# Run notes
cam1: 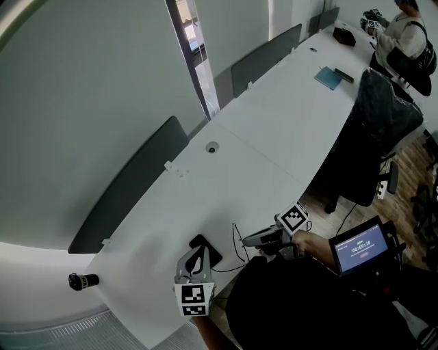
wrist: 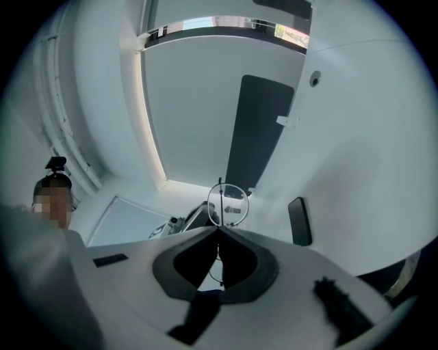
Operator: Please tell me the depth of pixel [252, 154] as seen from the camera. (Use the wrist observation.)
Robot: Along the camera's viewing axis, pixel [252, 154] is 0.585 m out.
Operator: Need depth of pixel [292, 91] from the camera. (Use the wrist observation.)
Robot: Pixel [292, 91] is at a depth of 0.321 m.
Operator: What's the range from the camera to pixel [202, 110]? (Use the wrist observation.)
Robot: Pixel [202, 110] is at a depth of 0.560 m.
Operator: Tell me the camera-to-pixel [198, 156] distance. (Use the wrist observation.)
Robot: Relative to the camera, pixel [198, 156] sits at a depth of 0.800 m.
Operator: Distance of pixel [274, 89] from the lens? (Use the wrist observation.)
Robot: Pixel [274, 89] has a depth from the camera of 0.334 m.
